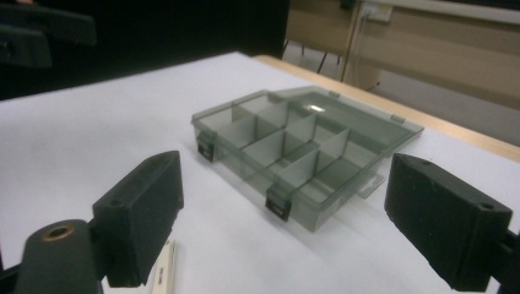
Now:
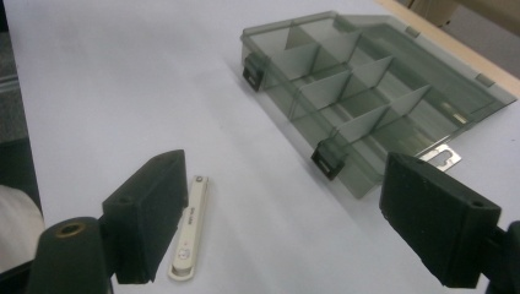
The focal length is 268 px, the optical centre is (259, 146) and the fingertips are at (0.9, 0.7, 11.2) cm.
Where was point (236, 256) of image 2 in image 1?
out of view
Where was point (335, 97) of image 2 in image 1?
[279, 153]
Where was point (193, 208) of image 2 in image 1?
[162, 268]
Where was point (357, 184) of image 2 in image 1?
[308, 219]
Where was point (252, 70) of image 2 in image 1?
[204, 145]
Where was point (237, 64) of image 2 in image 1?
[192, 144]
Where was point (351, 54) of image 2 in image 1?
[286, 119]
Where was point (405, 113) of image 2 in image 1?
[339, 155]
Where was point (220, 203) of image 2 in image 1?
[188, 261]
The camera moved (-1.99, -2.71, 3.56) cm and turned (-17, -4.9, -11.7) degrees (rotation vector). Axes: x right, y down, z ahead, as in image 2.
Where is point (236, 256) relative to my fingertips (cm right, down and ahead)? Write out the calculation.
Match in image 1: out of view, so can't triangulate
Depth by eye ~ 18.0 cm
Right of the camera = (x - centre x) * depth / focal length = (236 - 259) * 18.0 / 268 = -1.5 cm
Down from the camera = (y - centre y) * depth / focal length = (256 - 146) * 18.0 / 268 = 7.4 cm
From the fingertips = (right, down, depth) - fingertips = (-1.5, 7.4, 18.0) - (0.9, 0.7, 11.2) = (-2.4, 6.7, 6.8) cm
Between the fingers? no
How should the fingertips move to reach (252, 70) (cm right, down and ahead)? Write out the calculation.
Match in image 1: (204, 145)
Lens distortion: small
With the camera's turn undone = (204, 145) rotated by (17, 4.9, 11.7) degrees = (235, 55)
Shift in x = 235 - 252 = -17 px
Pixels from centre = 235 - 259 = -24 px
Depth = (focal length * move right - pixels from centre * move ahead) / shift = (268 * (-1.99) - (-24) * 3.56) / (-17) = (-533.32 - (-85.44)) / (-17) = -447.88 / (-17) = 26.3 cm
Right of the camera = (x - centre x) * depth / focal length = (252 - 259) * 26.3 / 268 = -0.7 cm
Down from the camera = (y - centre y) * depth / focal length = (70 - 146) * 26.3 / 268 = -7.5 cm
From the fingertips = (right, down, depth) - fingertips = (-0.7, -7.5, 26.3) - (0.9, 0.7, 11.2) = (-1.6, -8.2, 15.1) cm
Between the fingers? no
